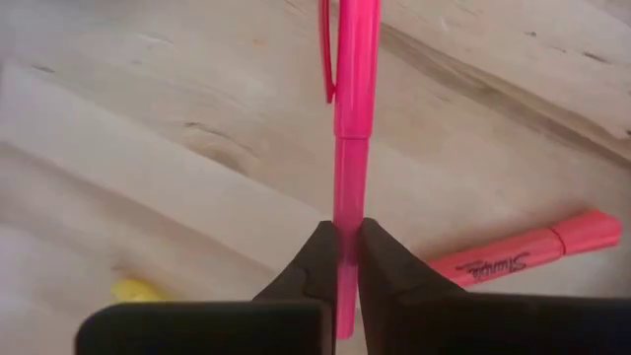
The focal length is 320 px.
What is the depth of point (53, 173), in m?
0.174
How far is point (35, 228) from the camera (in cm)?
18.5
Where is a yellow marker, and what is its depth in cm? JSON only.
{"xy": [132, 290], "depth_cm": 18.8}
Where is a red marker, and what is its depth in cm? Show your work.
Location: (586, 233)
Opposite edges: (522, 234), (531, 266)
Apparent size = √((531 − 522)² + (266 − 234)²) = 33 px
Physical size ≈ 1.6 cm
Distance from the camera = focal length × physical size / apparent size = 320 × 1.6 / 33 = 15.5 cm
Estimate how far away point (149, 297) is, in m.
0.189
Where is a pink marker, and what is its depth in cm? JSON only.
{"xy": [358, 43], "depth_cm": 8.5}
